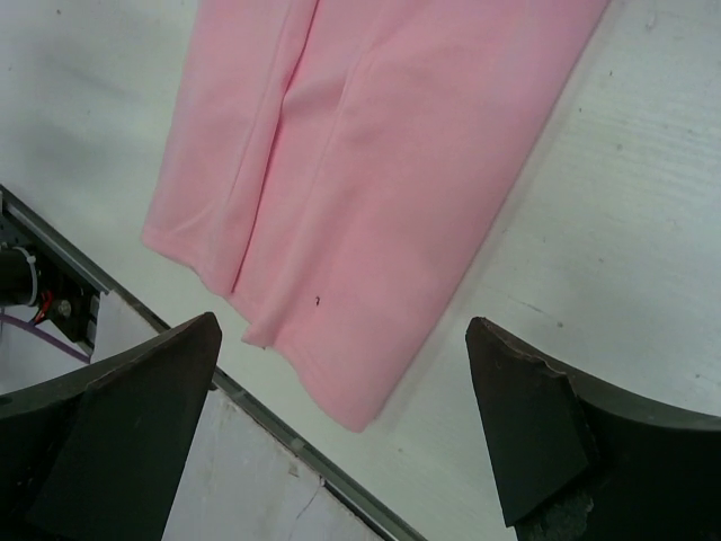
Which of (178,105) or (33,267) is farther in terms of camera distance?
(33,267)

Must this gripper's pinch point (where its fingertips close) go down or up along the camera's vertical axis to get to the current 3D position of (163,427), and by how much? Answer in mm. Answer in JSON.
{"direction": "down", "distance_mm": 21}

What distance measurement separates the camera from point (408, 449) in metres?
0.263

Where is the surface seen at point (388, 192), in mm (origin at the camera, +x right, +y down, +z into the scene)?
(15, -47, 246)

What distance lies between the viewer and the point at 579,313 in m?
0.206

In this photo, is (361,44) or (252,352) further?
(252,352)

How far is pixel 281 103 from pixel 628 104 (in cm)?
19.6

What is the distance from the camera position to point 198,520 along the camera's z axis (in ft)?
1.262

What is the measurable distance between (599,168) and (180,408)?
0.192 m

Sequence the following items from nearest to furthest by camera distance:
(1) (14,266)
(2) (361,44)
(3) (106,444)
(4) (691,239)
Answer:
1. (3) (106,444)
2. (4) (691,239)
3. (2) (361,44)
4. (1) (14,266)

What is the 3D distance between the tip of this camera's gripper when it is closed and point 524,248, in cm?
11.3

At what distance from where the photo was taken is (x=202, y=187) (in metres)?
0.317

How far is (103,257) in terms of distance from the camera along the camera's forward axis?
0.424 m

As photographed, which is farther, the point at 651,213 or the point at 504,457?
the point at 651,213

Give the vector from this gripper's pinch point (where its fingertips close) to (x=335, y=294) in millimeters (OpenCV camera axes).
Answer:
(-10, -6, 124)

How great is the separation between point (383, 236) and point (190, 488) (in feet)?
0.975

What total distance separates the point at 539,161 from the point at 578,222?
34 millimetres

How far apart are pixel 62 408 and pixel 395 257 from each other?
19.4 cm

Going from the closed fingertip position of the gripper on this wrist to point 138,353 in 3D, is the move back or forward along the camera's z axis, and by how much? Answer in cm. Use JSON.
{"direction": "back", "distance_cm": 4.3}

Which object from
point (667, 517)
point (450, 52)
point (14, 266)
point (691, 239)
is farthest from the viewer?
point (14, 266)

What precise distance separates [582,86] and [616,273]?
84 mm

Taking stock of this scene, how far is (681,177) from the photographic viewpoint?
17.9 cm

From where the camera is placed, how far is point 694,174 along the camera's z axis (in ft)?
0.579

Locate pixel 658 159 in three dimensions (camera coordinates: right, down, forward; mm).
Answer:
(124, -49, 182)

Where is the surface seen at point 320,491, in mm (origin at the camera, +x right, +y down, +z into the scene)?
(-28, 147, 300)

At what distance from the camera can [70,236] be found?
455mm

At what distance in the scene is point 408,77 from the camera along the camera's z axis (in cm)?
23.3
